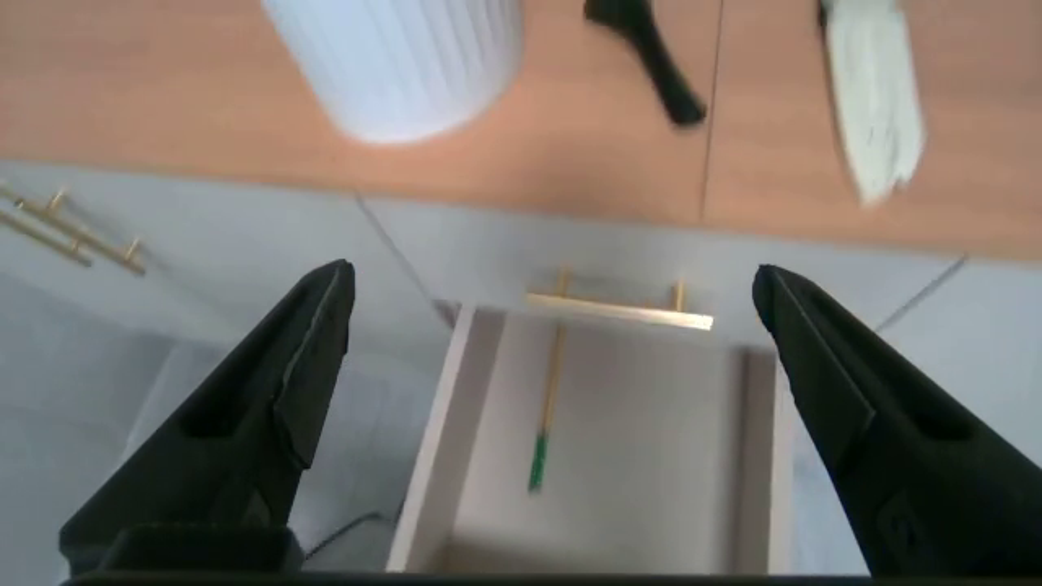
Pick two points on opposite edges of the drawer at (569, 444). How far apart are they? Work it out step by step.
True size ≈ 36.2 cm
Opposite edges: (424, 438), (790, 455)
Size in pixels = sqrt((790 - 424)^2 + (455 - 438)^2) = 366 px
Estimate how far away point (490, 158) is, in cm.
34.8
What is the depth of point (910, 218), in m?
0.28
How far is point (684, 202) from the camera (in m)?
0.31
